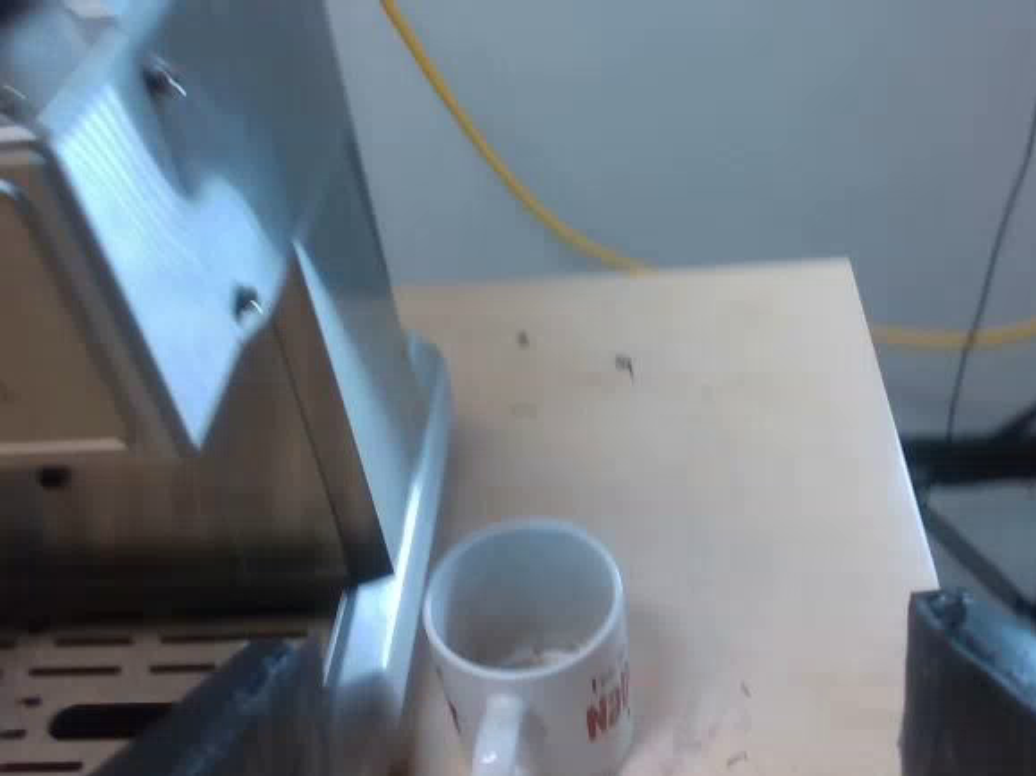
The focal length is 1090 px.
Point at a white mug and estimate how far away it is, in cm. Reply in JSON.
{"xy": [526, 630], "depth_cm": 50.4}
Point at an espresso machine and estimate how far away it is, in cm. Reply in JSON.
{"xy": [220, 446], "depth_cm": 46.2}
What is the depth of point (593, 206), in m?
1.30
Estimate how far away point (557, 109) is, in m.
1.21
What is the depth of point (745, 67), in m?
1.17
